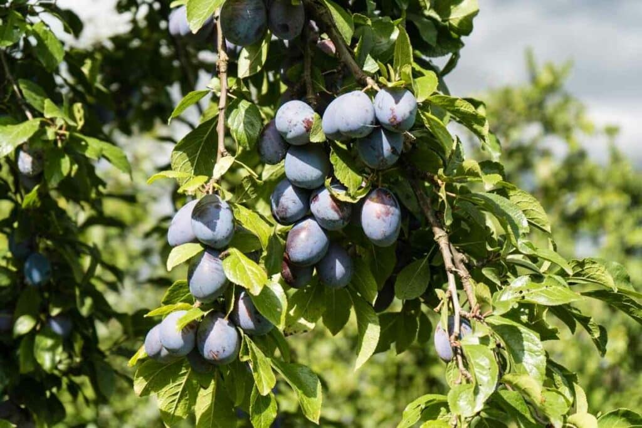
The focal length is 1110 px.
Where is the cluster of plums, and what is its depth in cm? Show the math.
Position in the image: (205, 291)
Opposite edges: (202, 370), (209, 194)
Apparent span = sqrt((209 - 202)^2 + (370 - 194)^2) = 176 px
Physical span: about 13.0 cm
Depth = focal length * physical span / apparent span = 1110 * 13.0 / 176 = 82.0 cm
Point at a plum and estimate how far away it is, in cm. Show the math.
Position in the image: (381, 217)
Opposite edges: (378, 187), (383, 245)
Apparent span = sqrt((383 - 378)^2 + (245 - 187)^2) = 58 px
Physical span: about 4.6 cm
Depth = focal length * physical span / apparent span = 1110 * 4.6 / 58 = 88.0 cm
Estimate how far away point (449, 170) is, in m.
0.900
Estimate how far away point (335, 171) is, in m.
0.854
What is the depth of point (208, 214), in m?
0.815
